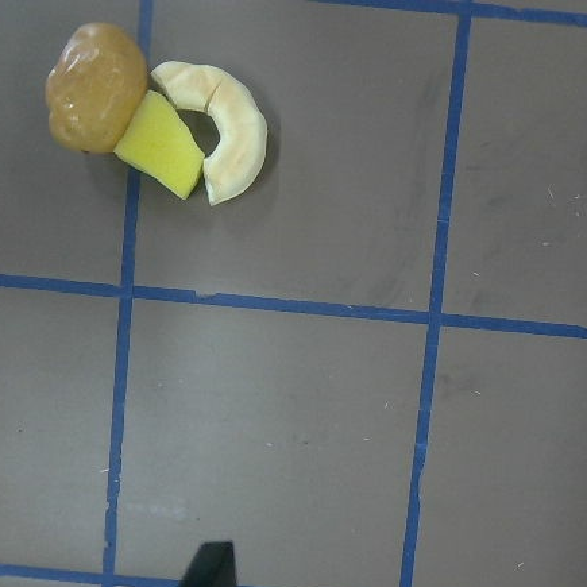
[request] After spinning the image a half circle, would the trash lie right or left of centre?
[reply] right
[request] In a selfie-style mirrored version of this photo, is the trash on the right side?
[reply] yes
